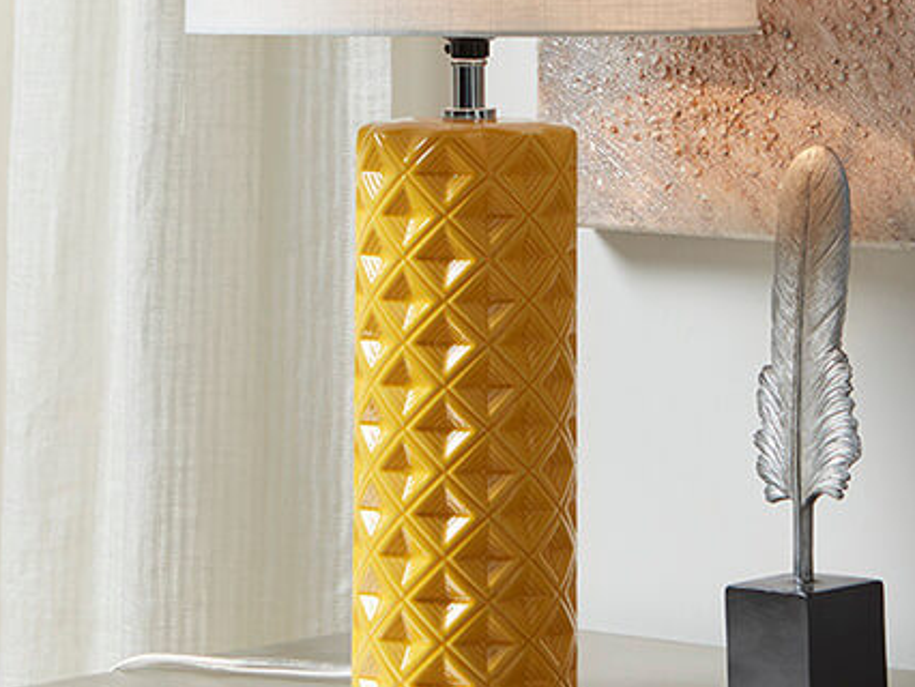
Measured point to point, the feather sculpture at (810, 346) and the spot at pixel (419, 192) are 0.25 m apart.
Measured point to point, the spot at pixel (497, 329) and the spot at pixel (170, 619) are 0.45 m apart.
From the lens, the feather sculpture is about 2.44 m away.
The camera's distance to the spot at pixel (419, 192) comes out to 2.46 m.
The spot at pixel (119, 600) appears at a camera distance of 2.76 m.
